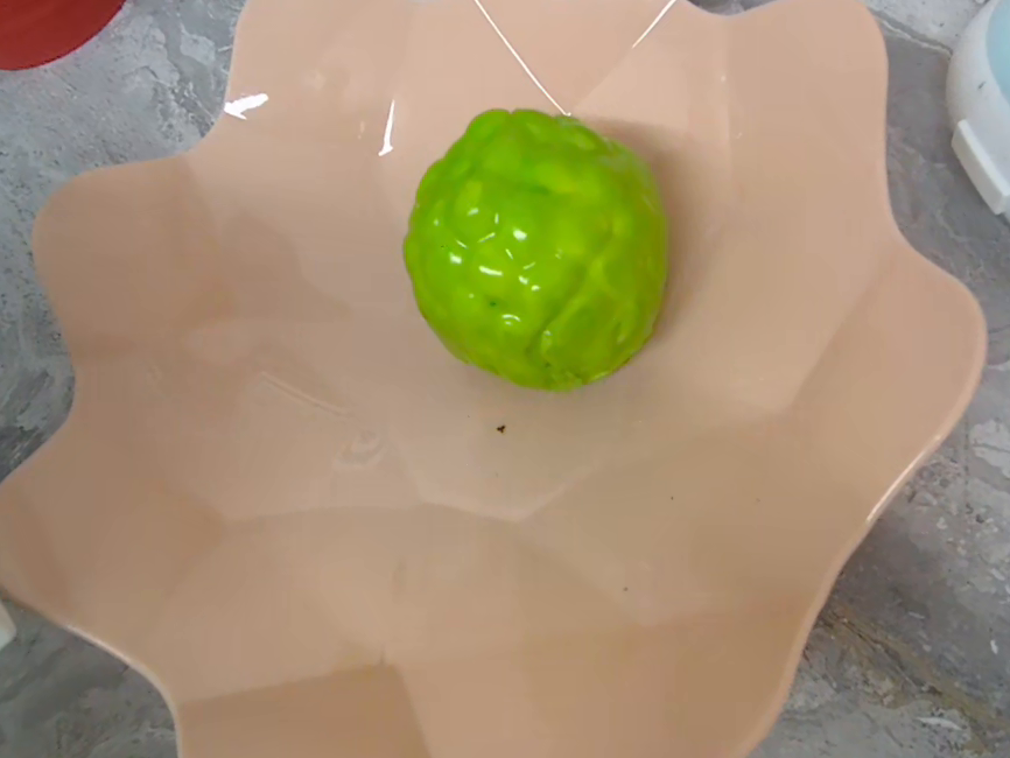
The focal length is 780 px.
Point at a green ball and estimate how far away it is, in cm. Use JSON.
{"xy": [538, 218], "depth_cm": 19.0}
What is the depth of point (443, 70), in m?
0.263
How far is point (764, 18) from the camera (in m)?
0.222
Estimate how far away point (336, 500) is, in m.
0.241
